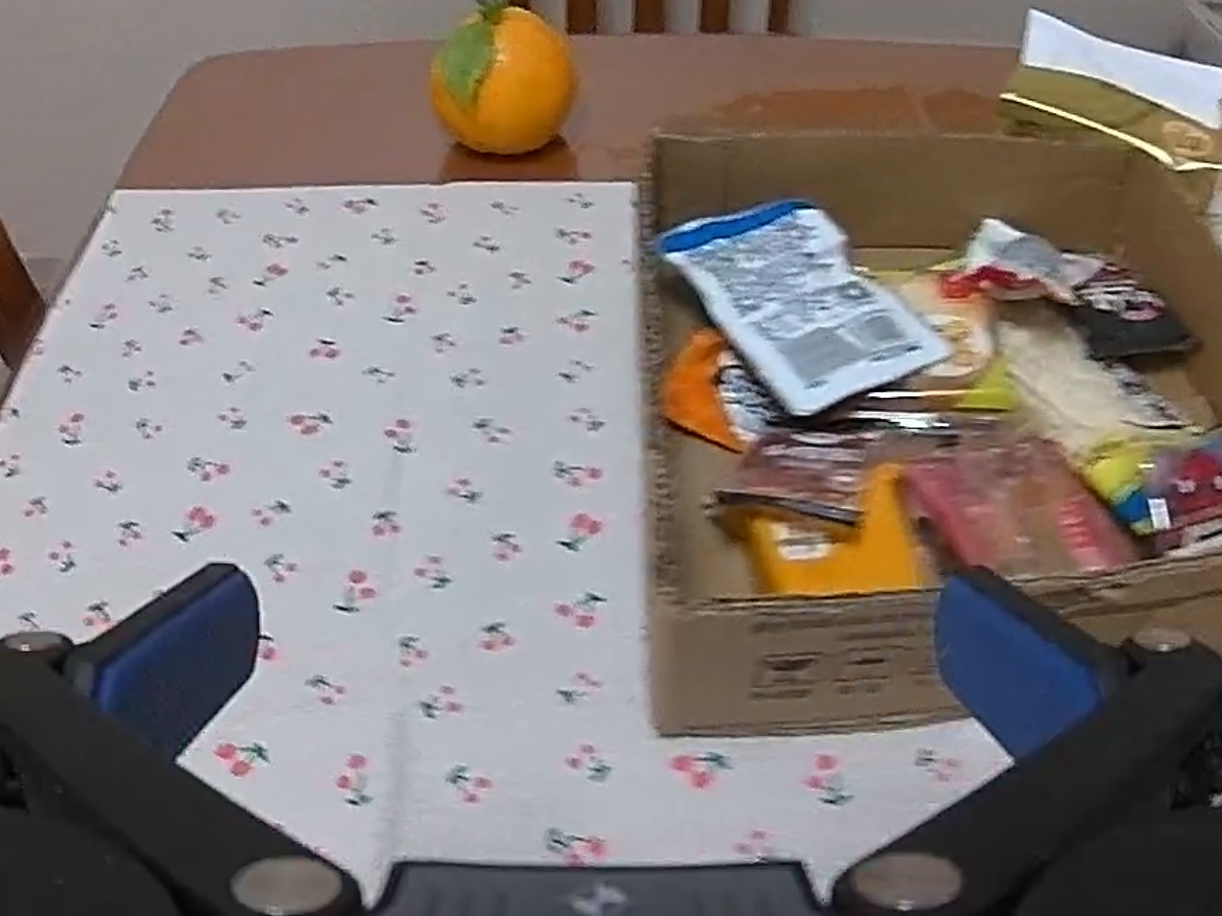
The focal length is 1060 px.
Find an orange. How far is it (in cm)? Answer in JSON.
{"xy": [503, 79], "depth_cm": 53.9}
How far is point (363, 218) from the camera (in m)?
0.54
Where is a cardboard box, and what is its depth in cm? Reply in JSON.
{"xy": [738, 661], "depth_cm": 28.7}
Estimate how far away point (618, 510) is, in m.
0.40
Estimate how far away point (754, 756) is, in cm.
31.8
